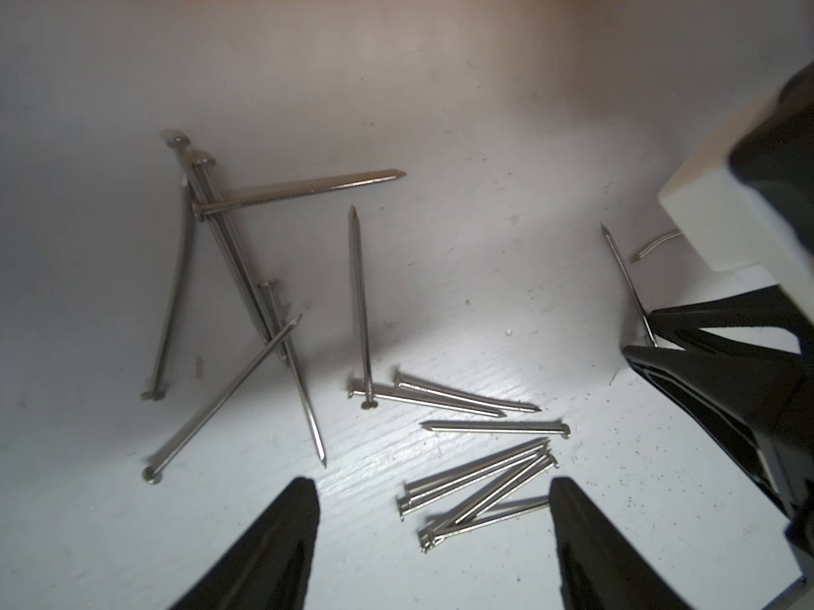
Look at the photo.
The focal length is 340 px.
(1) Along the approach direction, how far is the thin grey metal nail at pixel (406, 382) past the fingertips? Round it.
Solution: 0.05 m
(2) The thin grey metal nail at pixel (406, 382) — left of the gripper or not?
Solution: yes
